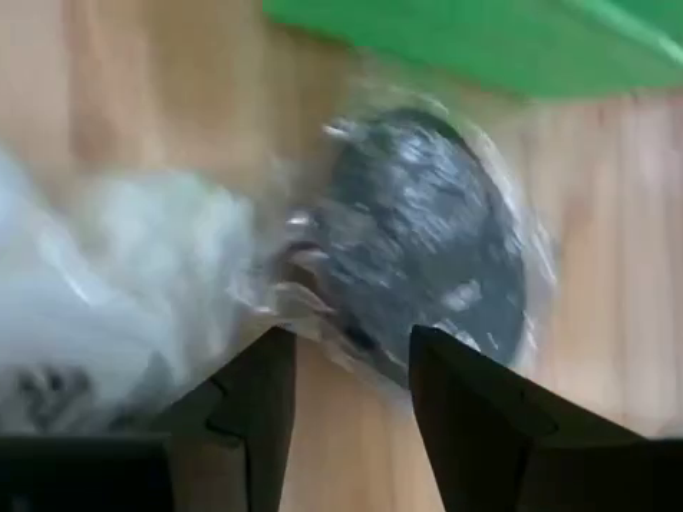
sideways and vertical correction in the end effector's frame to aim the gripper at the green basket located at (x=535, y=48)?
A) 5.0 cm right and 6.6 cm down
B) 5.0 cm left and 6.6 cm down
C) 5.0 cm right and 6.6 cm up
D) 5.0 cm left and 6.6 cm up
C
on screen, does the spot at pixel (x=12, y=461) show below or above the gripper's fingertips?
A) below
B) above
A
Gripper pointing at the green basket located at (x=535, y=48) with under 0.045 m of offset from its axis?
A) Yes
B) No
B
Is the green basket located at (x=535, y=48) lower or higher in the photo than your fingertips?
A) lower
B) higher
B
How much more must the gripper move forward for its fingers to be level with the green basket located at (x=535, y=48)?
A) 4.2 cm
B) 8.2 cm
A
